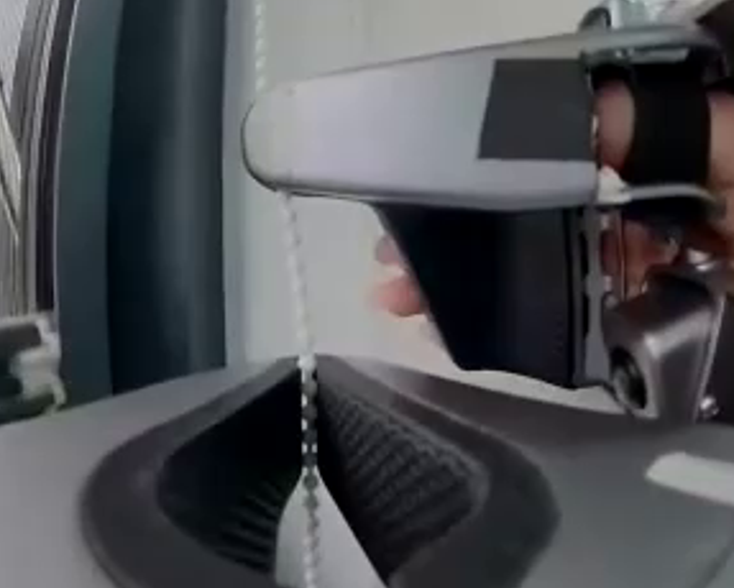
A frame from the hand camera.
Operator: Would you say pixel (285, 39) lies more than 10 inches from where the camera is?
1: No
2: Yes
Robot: 1: No
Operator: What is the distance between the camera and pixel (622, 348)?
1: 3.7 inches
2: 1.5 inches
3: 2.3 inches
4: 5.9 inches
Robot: 1: 3.7 inches
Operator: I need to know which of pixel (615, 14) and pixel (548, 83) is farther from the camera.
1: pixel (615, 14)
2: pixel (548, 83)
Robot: 1: pixel (615, 14)
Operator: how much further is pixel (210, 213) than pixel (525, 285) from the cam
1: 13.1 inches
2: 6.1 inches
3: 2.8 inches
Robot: 3: 2.8 inches
